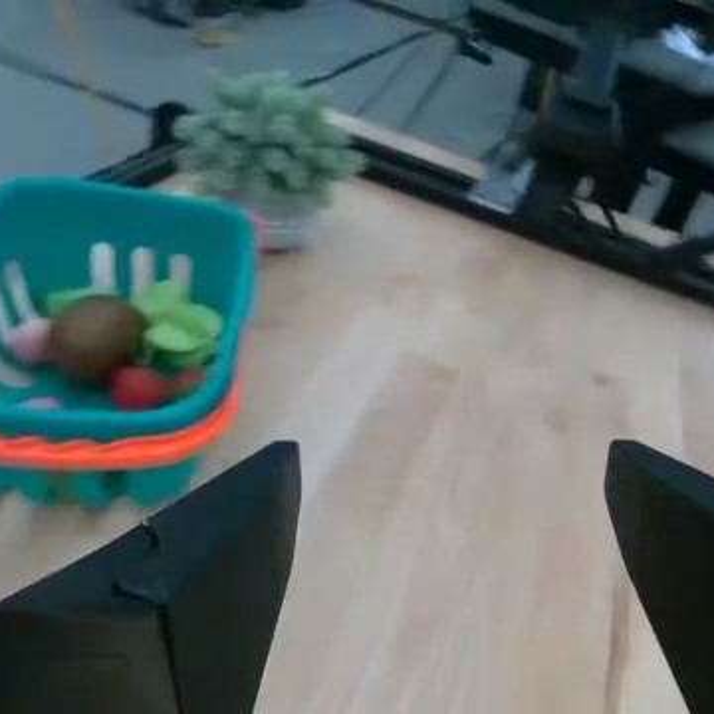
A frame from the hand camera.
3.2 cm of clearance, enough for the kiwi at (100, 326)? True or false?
False
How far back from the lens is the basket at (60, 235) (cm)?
43.2 cm
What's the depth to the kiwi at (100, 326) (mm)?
391 mm
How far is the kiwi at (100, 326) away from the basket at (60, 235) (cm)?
9.0 cm
